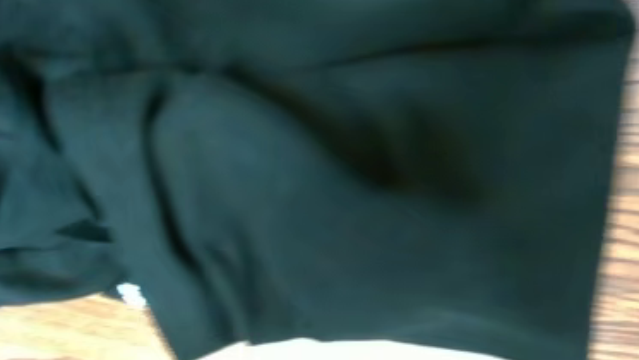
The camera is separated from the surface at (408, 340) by 23 cm.
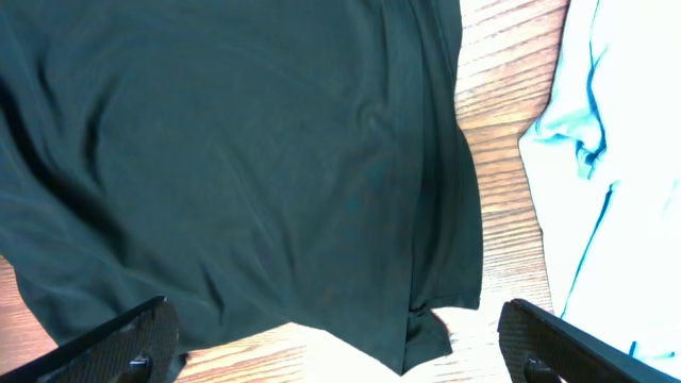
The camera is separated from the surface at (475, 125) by 25 cm.
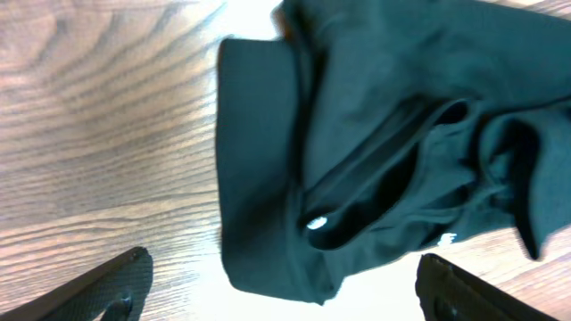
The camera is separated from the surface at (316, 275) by 23 cm.
